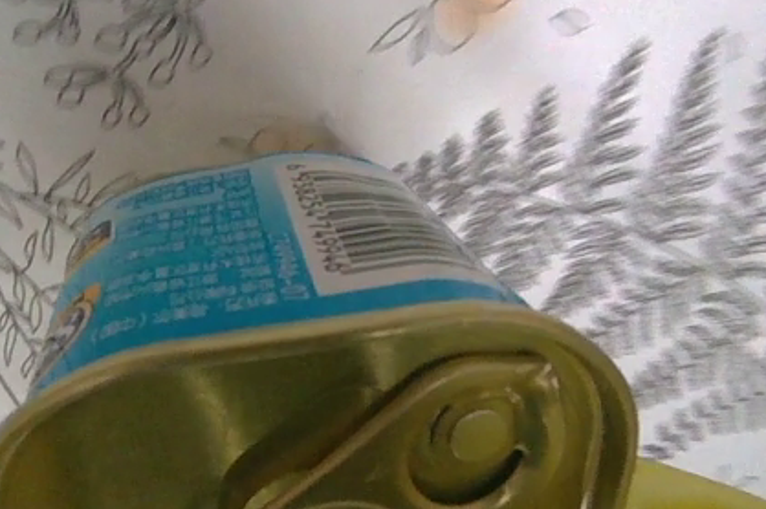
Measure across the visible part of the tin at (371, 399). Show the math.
Actual size ≈ 5.2 cm
Edge pixels: (30, 399), (631, 399)
Apparent size = 631 − 30 = 601 px
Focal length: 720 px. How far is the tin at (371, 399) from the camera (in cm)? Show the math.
Depth = focal length × actual size ÷ apparent size = 720 × 5.2 ÷ 601 = 6.2 cm
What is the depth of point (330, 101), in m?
0.123
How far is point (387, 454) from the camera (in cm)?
6.3
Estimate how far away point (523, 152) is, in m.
0.136
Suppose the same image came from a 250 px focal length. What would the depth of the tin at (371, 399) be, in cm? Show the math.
Depth = focal length × actual size ÷ apparent size = 250 × 5.2 ÷ 601 = 2.2 cm
